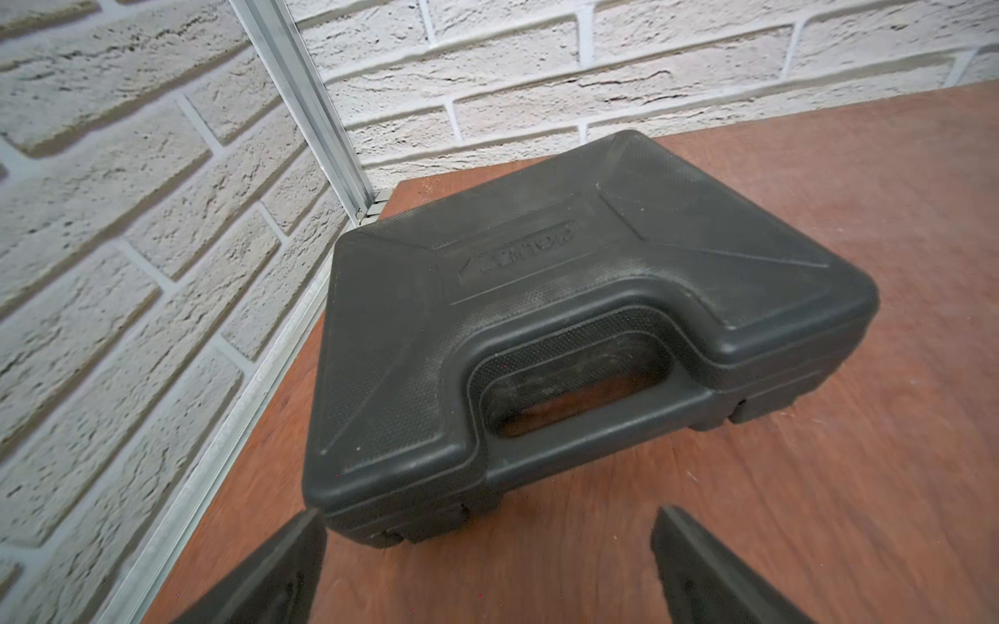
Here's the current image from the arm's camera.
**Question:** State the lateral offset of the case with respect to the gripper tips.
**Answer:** right by 0.9 in

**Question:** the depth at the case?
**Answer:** 6.3 in

